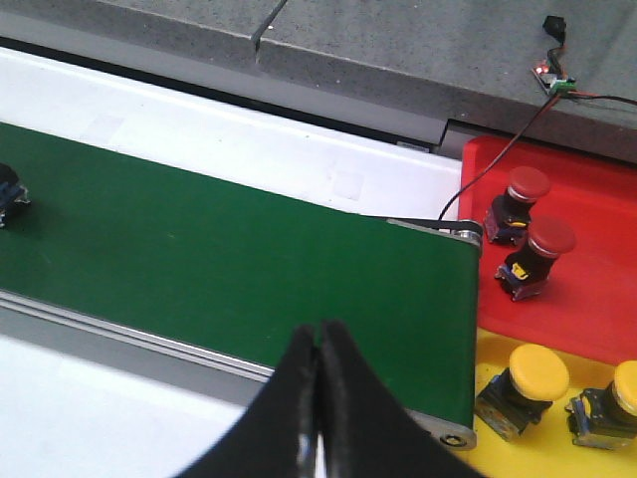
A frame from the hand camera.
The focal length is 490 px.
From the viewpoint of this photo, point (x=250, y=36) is 52cm away.
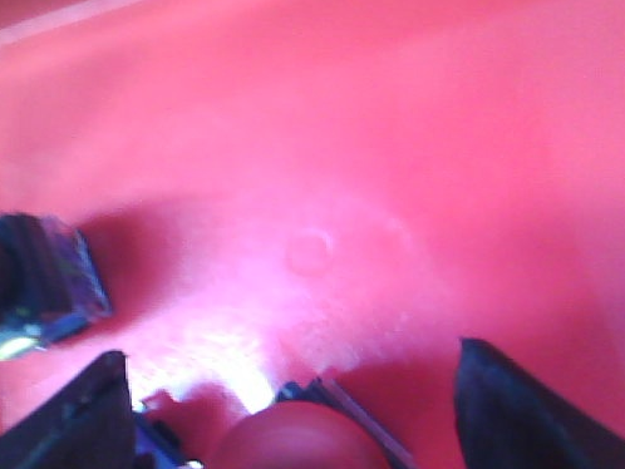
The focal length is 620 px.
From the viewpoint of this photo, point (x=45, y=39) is 22cm away.
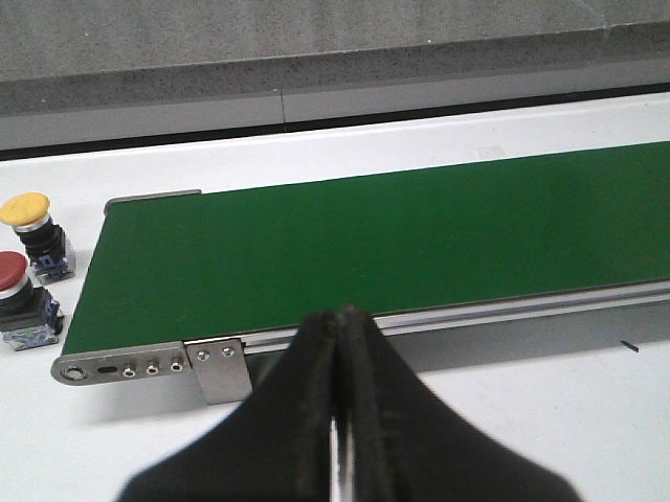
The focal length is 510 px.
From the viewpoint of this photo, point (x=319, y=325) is 11cm away.
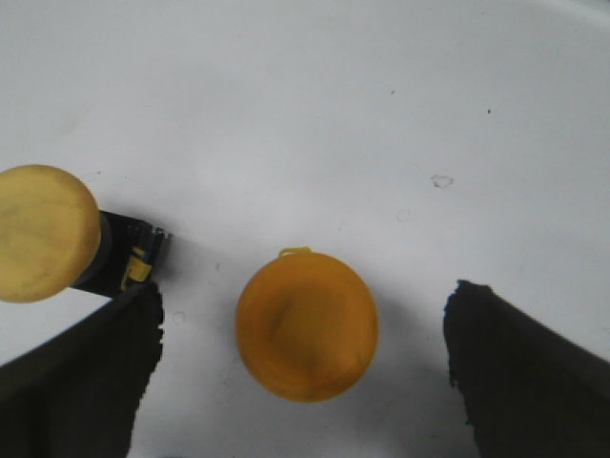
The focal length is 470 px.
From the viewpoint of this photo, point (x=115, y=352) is 10cm away.
